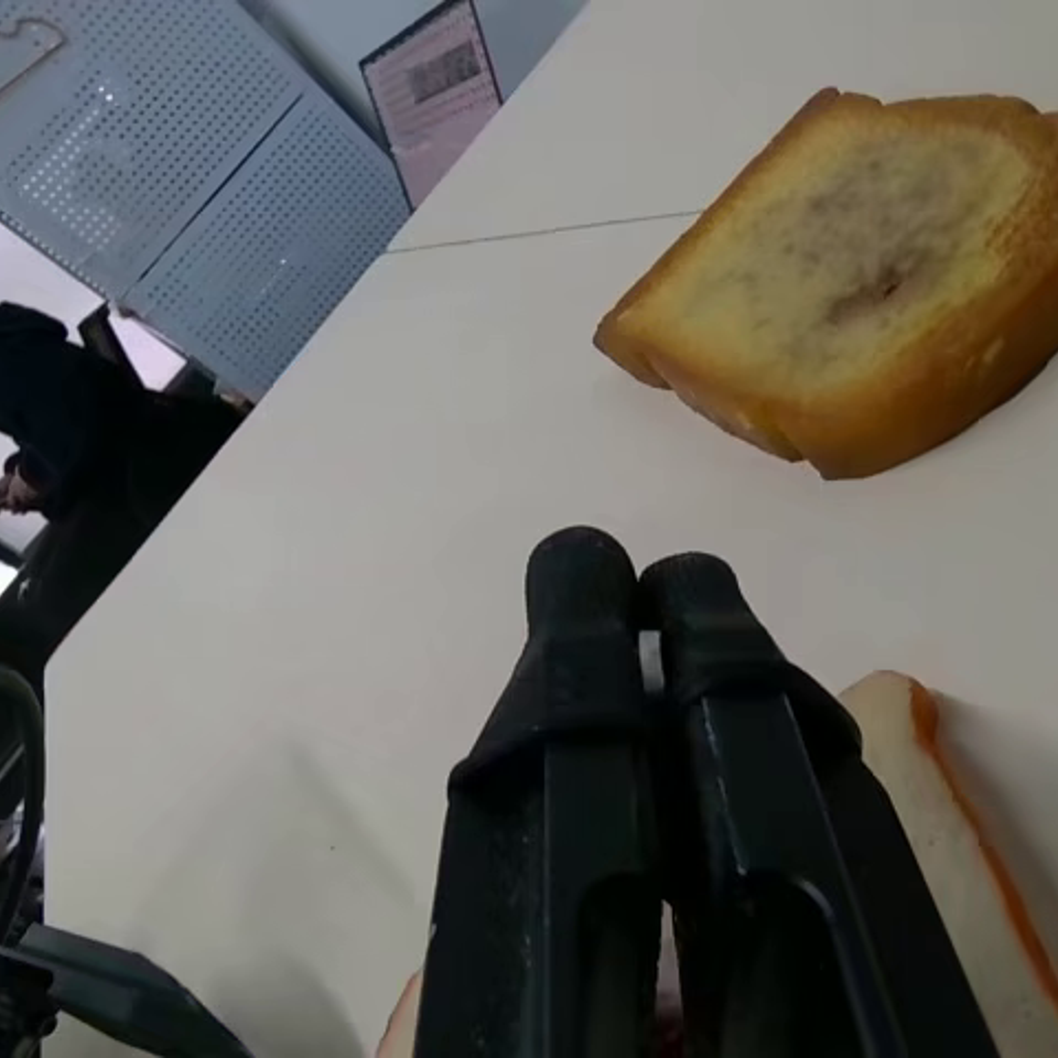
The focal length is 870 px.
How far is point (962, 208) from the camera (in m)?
0.202
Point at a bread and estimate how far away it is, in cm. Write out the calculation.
Pixel: (904, 254)
Opposite edges: (736, 434), (1039, 113)
Apparent span = √((1039 - 736)² + (434 - 113)²) = 441 px
Real span ≈ 10.2 cm
Distance = focal length × real span / apparent span = 870 × 10.2 / 441 = 20.1 cm
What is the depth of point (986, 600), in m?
0.162
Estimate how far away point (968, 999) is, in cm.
5.6
